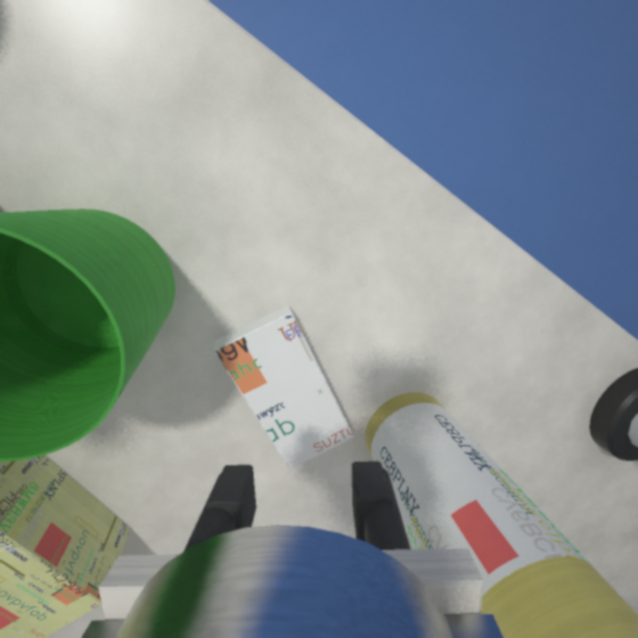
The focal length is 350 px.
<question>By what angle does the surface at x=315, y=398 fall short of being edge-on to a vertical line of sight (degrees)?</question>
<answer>90 deg</answer>
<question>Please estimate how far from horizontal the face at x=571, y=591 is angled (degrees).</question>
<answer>90 deg</answer>
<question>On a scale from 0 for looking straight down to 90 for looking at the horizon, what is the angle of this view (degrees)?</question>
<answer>22 deg</answer>
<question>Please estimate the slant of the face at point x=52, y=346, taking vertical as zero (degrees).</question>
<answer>1 deg</answer>
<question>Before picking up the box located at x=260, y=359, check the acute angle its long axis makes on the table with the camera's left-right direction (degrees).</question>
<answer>66 deg</answer>
